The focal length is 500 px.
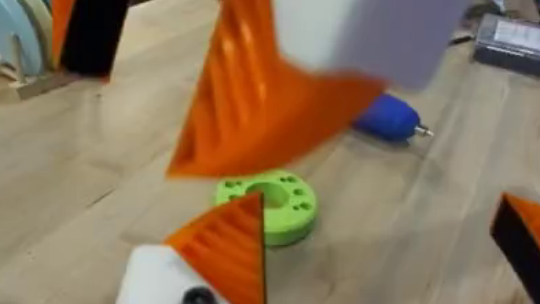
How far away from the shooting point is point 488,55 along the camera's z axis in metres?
0.799

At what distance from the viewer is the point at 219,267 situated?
149mm

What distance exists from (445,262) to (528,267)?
0.257 metres

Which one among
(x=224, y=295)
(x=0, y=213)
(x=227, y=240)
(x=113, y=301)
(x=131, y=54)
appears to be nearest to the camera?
(x=224, y=295)

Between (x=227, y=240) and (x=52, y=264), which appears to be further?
(x=52, y=264)

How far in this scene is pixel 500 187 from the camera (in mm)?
515

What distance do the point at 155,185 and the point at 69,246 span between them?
0.101 metres

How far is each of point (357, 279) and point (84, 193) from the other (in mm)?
246

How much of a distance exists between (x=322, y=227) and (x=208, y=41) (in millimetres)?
424

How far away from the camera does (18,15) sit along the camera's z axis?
525 millimetres

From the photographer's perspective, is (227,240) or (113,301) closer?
(227,240)

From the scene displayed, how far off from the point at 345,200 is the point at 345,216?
24mm

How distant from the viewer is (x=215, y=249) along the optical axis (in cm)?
15.7

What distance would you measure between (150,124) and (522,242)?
0.437 m

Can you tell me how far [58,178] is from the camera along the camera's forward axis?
0.450 meters

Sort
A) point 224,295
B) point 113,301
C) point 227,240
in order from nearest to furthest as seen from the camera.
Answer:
point 224,295, point 227,240, point 113,301

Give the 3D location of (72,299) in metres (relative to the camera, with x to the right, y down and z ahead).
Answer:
(-0.137, 0.102, 0.340)

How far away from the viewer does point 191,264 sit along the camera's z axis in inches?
5.81

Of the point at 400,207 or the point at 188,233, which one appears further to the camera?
the point at 400,207

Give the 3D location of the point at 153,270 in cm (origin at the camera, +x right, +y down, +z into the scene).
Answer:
(-3.4, 3.4, 14.2)

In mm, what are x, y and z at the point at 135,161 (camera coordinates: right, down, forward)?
(-131, 10, 485)

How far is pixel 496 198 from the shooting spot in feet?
1.634

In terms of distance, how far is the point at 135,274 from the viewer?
0.140 m
